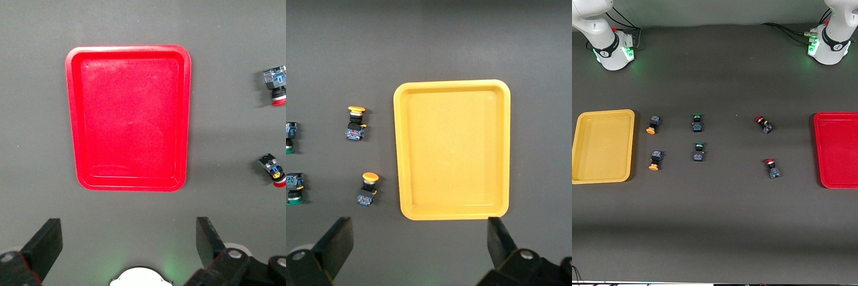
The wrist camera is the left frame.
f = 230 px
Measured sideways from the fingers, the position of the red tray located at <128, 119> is 3 cm left.
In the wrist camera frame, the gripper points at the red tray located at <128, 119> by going up.
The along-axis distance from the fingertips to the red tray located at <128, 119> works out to 38 cm.
